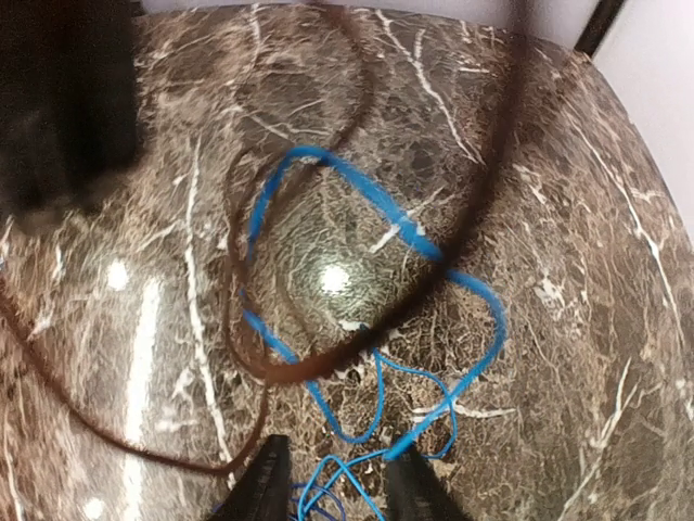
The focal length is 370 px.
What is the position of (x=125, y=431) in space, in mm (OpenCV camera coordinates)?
(-130, 104, 187)

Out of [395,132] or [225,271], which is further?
[395,132]

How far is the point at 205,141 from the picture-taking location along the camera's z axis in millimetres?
286

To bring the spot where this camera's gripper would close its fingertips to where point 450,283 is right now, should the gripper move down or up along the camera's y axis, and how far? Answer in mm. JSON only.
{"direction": "up", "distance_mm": 37}

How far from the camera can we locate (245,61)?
0.34 m

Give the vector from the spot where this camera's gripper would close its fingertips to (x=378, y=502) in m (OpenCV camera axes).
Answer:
(0.024, 0.086, 0.089)

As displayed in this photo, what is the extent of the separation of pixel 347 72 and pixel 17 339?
374 millimetres

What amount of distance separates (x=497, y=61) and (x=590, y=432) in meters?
0.41

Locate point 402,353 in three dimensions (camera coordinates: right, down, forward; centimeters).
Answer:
(4.1, 5.7, 22.3)

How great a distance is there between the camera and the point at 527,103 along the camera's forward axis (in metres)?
0.35

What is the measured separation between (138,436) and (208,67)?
0.34 m

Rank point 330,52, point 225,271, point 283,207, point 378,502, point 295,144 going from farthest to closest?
point 330,52 > point 295,144 > point 283,207 > point 225,271 > point 378,502

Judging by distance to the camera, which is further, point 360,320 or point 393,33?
point 393,33

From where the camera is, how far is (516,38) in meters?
0.42

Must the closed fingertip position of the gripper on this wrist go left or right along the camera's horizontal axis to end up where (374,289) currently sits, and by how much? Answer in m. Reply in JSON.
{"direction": "right", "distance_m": 0.024}

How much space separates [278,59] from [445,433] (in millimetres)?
365

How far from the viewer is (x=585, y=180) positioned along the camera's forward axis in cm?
30.4

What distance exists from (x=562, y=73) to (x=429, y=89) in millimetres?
230

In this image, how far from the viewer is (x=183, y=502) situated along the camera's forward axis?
173mm

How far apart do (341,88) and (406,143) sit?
0.09 m

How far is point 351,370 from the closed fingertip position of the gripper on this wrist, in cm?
12.4

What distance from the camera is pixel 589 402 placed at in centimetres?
21.3

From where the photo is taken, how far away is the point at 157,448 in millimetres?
185

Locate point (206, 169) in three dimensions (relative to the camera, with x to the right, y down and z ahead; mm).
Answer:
(-102, -72, 273)

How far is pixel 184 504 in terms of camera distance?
17.2 centimetres

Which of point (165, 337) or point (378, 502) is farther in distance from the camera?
point (165, 337)

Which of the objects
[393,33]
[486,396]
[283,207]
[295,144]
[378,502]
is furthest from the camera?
[393,33]
